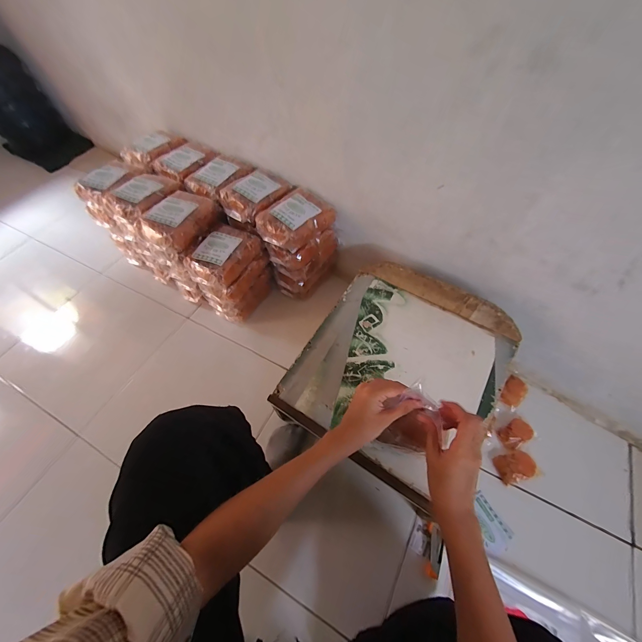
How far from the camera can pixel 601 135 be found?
38.8cm

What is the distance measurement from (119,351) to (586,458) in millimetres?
1419

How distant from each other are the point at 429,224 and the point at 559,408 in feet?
1.933

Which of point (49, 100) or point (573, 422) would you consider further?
point (49, 100)

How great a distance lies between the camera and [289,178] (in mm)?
812

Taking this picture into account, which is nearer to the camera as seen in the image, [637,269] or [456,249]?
[637,269]

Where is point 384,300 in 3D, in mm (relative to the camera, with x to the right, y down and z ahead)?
(156, -49, 707)

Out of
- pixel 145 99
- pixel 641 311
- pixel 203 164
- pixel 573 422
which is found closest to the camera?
pixel 641 311

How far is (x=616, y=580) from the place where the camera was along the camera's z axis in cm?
55.7

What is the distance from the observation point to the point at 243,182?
0.782 metres

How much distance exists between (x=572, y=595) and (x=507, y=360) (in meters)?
0.478

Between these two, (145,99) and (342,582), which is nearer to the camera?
(342,582)

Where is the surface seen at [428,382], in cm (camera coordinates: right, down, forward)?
(22.3, 12.8, 60.1)

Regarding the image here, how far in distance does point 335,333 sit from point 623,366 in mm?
614

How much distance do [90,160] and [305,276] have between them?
1.394 meters

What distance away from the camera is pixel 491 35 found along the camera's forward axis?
367 mm

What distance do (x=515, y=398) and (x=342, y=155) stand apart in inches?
28.74

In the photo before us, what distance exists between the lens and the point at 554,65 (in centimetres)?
36.7

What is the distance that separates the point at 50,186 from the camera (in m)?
1.254

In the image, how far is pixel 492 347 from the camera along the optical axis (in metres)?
0.631

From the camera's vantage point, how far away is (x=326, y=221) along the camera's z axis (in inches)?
29.66

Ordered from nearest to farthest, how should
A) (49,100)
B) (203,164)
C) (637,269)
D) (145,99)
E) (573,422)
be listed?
(637,269), (573,422), (203,164), (145,99), (49,100)

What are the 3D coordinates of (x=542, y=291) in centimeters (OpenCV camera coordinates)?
(45.0, -6.0, 58.8)
